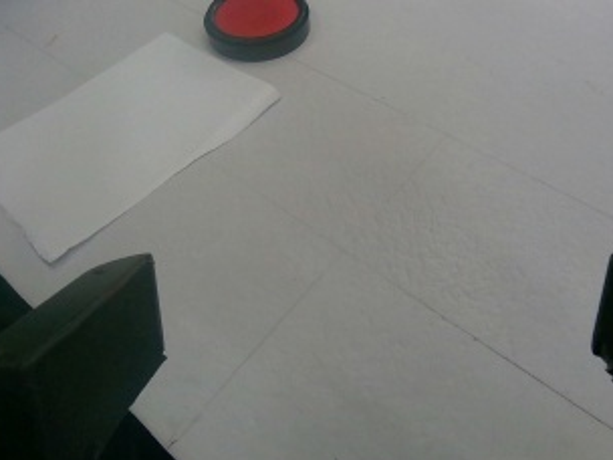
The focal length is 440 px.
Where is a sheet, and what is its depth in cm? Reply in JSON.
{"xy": [117, 138], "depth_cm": 24.8}
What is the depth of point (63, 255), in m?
0.21
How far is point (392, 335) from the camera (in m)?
0.18
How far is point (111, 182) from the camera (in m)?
0.23
